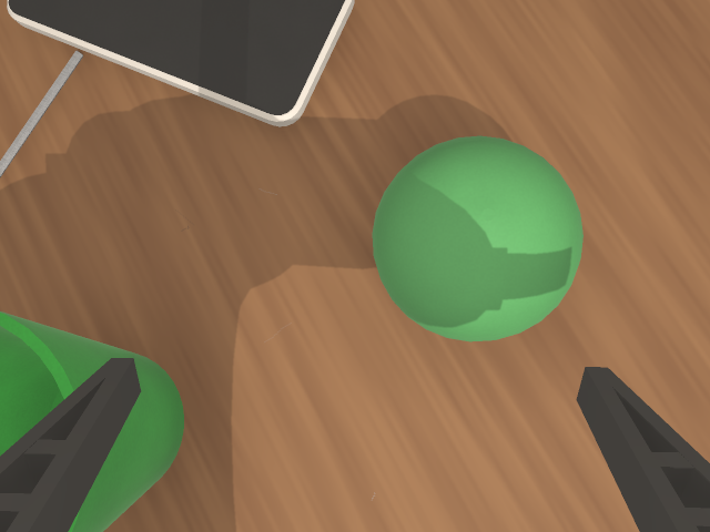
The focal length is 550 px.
Along the viewing direction, how far away is the cup @ 70,367? Tell me briefly.
The range from the camera to the cup @ 70,367 is 13.6 cm.
Please identify which of the ball @ 477,238 and the phone @ 205,44 is nearest the camera. Tell me briefly.
Out of the ball @ 477,238 and the phone @ 205,44, closest to the camera is the ball.
Quick one: depth of the spot at pixel 425,293? Tell me briefly.
The estimated depth of the spot at pixel 425,293 from the camera is 15.9 cm.
